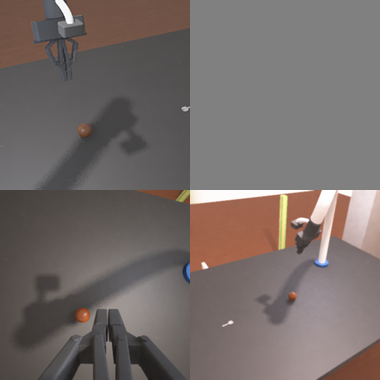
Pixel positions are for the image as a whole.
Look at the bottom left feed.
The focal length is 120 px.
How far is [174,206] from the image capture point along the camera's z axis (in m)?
0.468

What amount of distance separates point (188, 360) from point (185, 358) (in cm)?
1.3

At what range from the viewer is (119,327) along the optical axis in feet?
0.300

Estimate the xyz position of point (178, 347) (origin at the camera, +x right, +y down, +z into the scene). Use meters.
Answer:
(0.275, 0.204, 0.365)

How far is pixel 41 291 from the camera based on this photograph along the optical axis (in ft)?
1.228

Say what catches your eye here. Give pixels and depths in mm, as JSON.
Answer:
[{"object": "ball", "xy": [82, 315], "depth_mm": 326}]

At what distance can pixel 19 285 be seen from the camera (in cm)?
37.4

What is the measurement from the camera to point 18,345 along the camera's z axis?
1.127 feet

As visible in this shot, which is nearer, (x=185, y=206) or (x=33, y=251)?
(x=33, y=251)

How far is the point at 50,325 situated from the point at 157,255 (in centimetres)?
43.7

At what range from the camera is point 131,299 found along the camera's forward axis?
38.5 cm

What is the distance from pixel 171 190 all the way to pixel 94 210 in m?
1.628

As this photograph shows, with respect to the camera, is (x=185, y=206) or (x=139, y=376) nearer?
(x=139, y=376)

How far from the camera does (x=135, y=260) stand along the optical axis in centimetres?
41.2

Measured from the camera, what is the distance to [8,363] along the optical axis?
33.4cm

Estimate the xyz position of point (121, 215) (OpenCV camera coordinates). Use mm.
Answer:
(104, -269, 443)

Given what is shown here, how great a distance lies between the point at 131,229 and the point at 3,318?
513 mm
